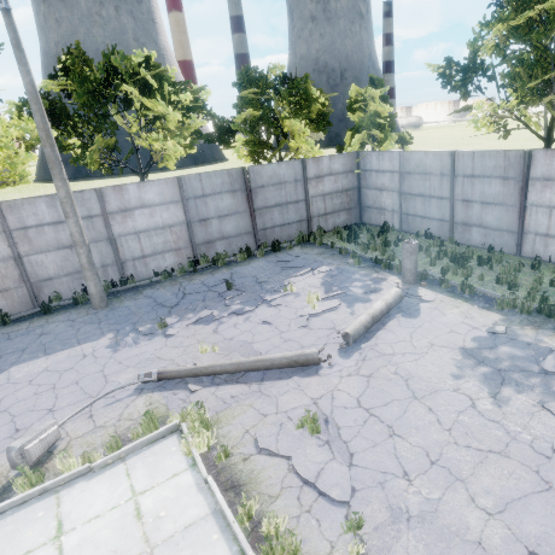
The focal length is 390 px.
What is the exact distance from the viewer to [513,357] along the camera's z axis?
26.1ft

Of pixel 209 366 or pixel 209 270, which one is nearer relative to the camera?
pixel 209 366

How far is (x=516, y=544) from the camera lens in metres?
4.50

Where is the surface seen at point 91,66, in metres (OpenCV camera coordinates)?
(-8.83, -10.12, 19.64)

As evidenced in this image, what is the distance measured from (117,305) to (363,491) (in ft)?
35.3

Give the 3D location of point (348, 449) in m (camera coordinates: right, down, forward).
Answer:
(1.21, 2.88, 6.34)

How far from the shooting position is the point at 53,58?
7152 cm

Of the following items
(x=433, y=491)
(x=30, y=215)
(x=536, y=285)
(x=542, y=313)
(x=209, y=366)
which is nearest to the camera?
(x=433, y=491)

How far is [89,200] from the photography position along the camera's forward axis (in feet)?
46.7

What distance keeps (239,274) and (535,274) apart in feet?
33.3

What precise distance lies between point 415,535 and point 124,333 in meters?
9.31

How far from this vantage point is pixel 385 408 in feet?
23.3

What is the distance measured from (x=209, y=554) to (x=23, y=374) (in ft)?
24.5

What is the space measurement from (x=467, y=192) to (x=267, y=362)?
35.8 ft

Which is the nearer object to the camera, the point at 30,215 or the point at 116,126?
the point at 30,215

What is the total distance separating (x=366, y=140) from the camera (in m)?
19.6

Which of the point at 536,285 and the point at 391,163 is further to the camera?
the point at 391,163

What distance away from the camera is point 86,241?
42.5ft

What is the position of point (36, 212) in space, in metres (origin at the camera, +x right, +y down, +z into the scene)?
(-7.86, -2.13, 13.61)

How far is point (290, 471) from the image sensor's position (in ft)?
20.1

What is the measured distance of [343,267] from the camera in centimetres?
1459

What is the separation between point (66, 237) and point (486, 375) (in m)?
13.8

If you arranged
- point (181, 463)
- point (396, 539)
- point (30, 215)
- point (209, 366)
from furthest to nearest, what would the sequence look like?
1. point (30, 215)
2. point (209, 366)
3. point (181, 463)
4. point (396, 539)
